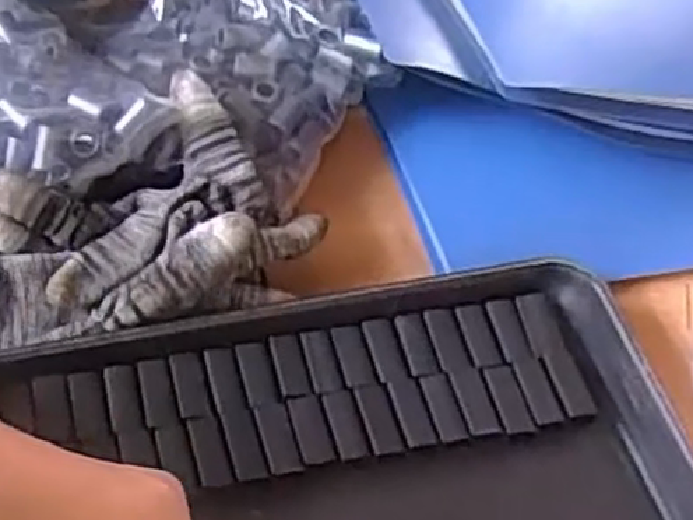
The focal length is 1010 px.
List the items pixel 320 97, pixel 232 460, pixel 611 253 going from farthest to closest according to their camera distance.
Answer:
pixel 611 253, pixel 320 97, pixel 232 460

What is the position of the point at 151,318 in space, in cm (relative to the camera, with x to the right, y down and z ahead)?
(-8.6, 2.5, 43.6)

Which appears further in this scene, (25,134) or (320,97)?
(320,97)

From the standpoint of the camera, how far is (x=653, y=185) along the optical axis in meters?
0.579

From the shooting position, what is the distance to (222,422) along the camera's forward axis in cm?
42.5

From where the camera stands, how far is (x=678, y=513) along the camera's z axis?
0.457 meters

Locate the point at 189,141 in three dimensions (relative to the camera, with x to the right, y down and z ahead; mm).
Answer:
(-72, -54, 460)

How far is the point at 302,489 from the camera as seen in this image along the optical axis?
1.414 ft

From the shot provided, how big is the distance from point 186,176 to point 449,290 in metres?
0.133

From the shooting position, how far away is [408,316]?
0.477 meters

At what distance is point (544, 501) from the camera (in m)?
0.459

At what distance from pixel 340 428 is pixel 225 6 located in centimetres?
22.7

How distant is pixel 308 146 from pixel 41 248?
0.144m

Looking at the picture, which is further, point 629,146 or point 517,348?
point 629,146

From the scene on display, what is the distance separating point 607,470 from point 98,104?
0.923 ft

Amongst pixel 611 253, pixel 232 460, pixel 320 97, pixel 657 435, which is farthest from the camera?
pixel 611 253

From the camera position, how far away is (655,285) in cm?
53.3

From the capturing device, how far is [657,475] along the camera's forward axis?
46.7 centimetres

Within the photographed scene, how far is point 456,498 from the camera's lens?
449 millimetres

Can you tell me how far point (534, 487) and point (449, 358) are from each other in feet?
0.219

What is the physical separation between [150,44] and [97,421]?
0.210 m

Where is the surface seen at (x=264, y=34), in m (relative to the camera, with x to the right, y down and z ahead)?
(-0.042, -0.115, 0.517)

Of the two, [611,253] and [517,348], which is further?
[611,253]
